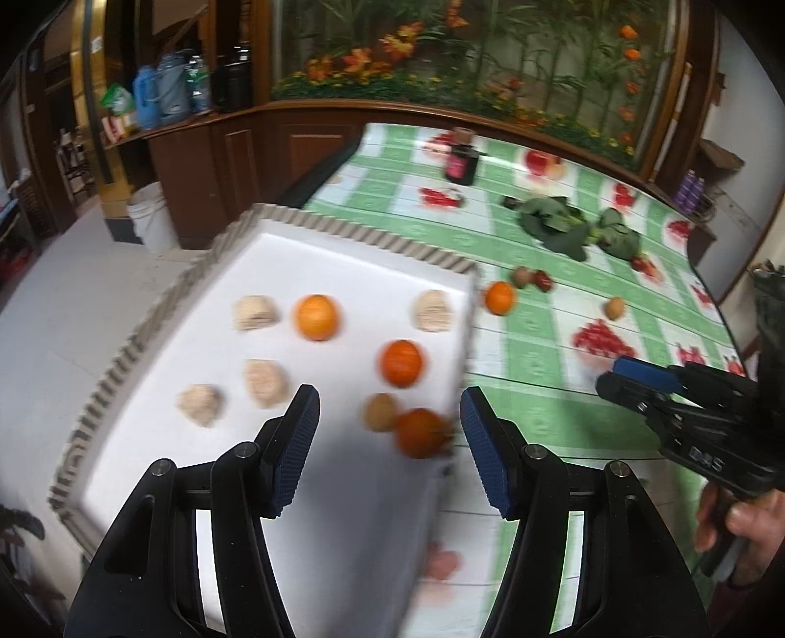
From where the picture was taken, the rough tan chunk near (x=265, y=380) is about 7 inches away.
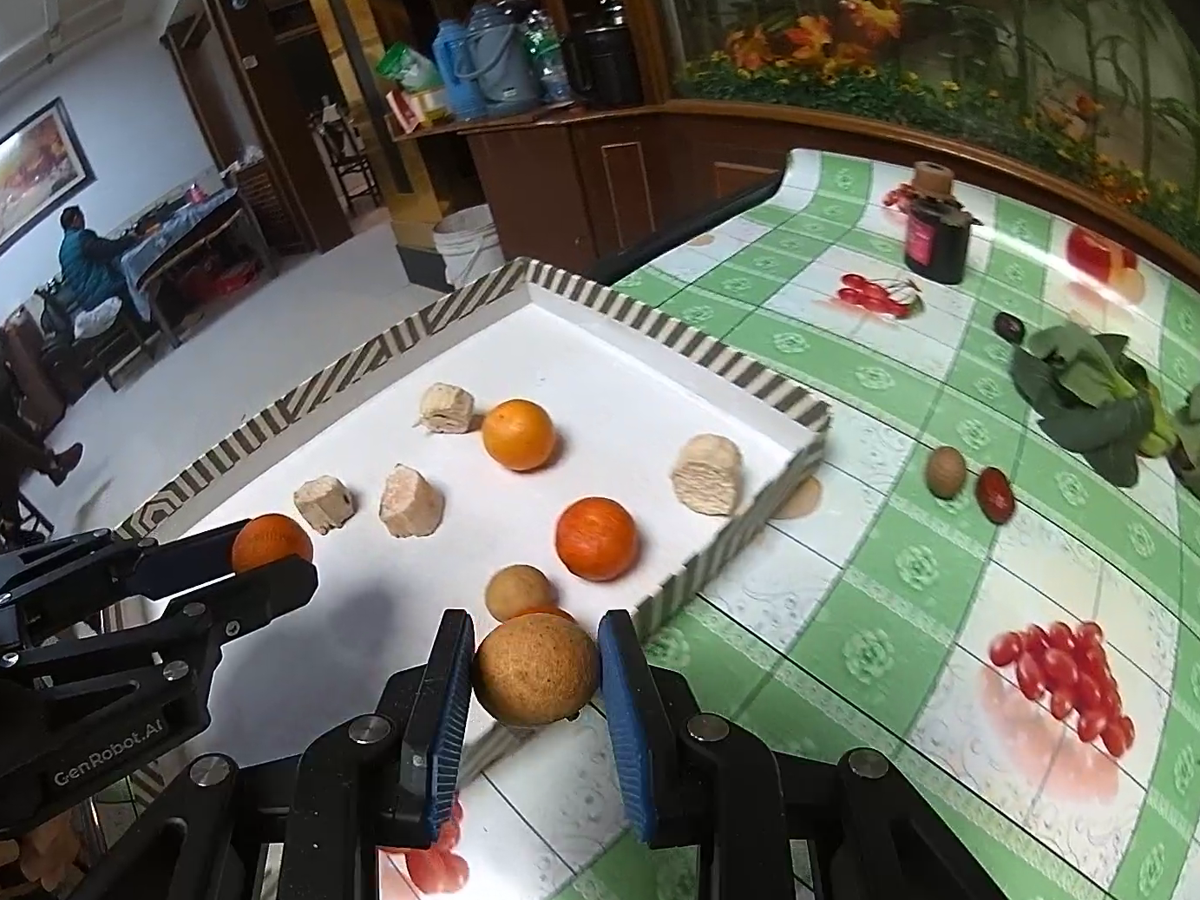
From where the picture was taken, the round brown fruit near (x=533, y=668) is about 4 inches away.
